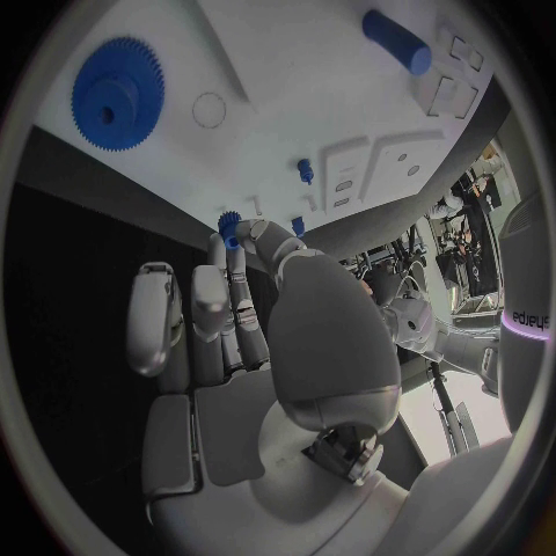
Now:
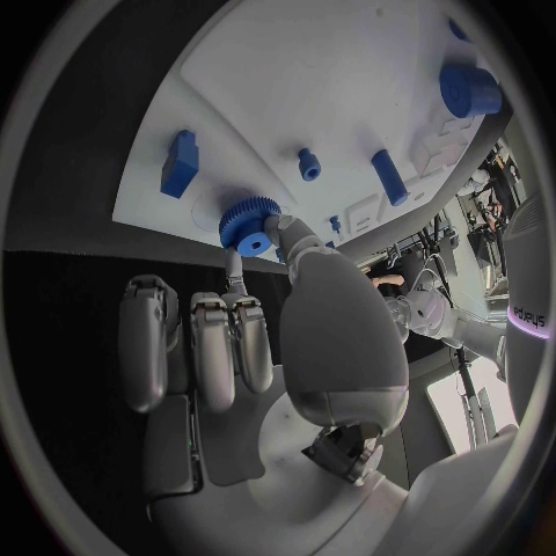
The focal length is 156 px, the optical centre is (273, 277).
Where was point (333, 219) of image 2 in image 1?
[303, 163]
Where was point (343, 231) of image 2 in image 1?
[316, 196]
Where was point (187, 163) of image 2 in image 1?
moved
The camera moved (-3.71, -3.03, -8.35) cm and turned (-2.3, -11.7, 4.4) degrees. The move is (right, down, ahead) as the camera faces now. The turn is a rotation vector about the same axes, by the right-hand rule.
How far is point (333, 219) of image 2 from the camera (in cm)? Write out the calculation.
Match in image 1: (303, 163)
Lens distortion: too large to triangulate
Depth by eye ~ 20.6 cm
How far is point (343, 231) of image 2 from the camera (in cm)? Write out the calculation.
Match in image 1: (316, 196)
Lens distortion: too large to triangulate
Depth by eye ~ 26.2 cm
